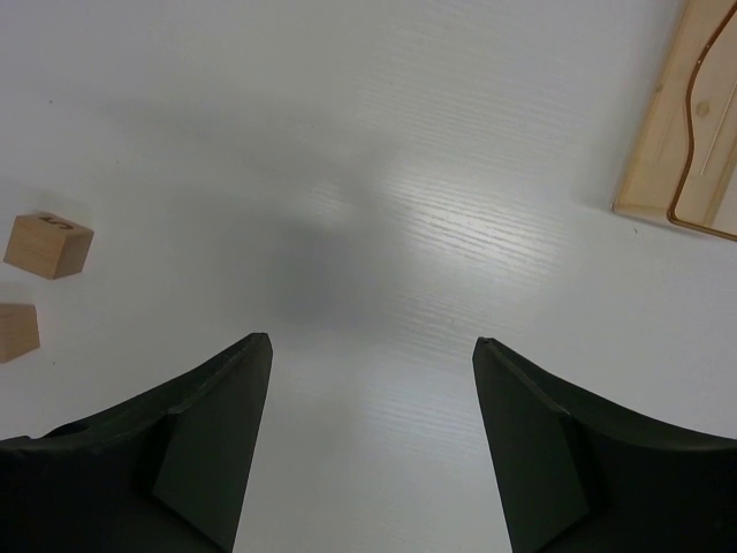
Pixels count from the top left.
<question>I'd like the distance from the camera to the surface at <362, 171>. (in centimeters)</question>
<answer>28.9 cm</answer>
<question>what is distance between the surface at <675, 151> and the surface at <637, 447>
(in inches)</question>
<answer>12.0 in</answer>
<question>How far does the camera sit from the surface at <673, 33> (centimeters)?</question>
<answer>27.9 cm</answer>
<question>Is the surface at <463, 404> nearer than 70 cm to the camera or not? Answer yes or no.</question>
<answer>Yes</answer>
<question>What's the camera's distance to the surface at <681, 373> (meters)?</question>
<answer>0.323 m</answer>
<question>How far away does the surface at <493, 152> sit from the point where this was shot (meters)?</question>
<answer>0.289 m</answer>
